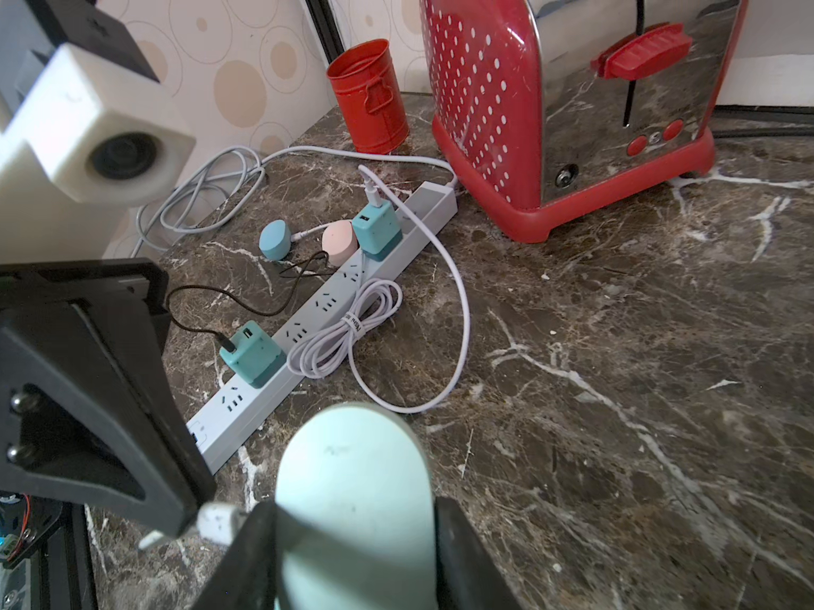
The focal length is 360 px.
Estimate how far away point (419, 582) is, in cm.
8.3
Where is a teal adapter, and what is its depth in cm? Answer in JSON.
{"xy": [256, 359], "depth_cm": 31.6}
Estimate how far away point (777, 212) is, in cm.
28.0
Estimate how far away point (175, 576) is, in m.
0.296
